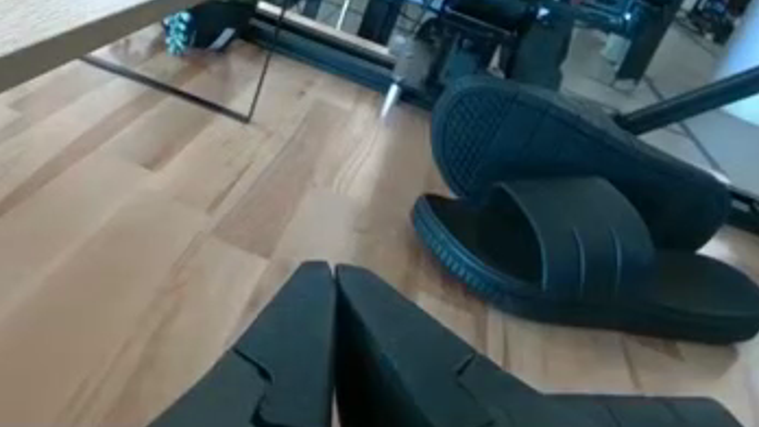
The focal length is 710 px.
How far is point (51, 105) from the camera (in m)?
0.49
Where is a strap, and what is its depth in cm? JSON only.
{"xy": [583, 221], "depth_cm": 44.8}
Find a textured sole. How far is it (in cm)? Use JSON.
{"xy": [635, 319], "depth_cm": 44.8}
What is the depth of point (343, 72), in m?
0.79
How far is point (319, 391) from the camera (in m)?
0.07
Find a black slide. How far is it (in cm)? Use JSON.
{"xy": [548, 249], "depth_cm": 43.3}
